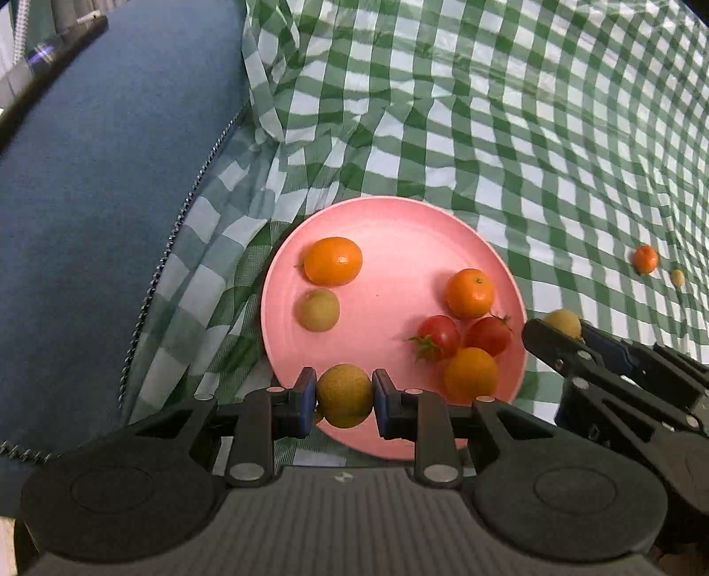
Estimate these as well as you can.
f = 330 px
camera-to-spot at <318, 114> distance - 325 millimeters
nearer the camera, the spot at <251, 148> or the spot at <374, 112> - The spot at <251, 148>
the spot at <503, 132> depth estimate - 366 millimeters
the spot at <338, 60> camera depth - 347 millimeters
